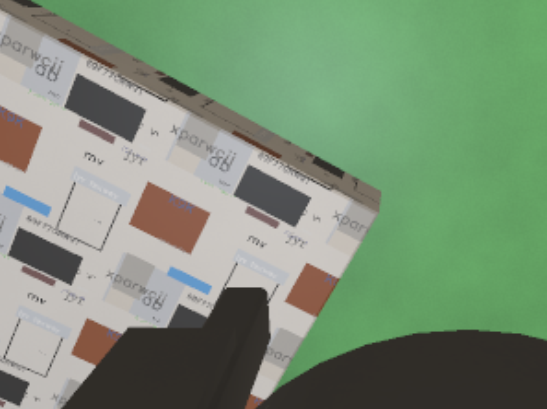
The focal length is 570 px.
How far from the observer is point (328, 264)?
0.185m

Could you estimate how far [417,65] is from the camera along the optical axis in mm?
184

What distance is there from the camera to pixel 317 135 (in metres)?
0.199

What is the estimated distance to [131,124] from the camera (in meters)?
0.184

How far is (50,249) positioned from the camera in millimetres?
204

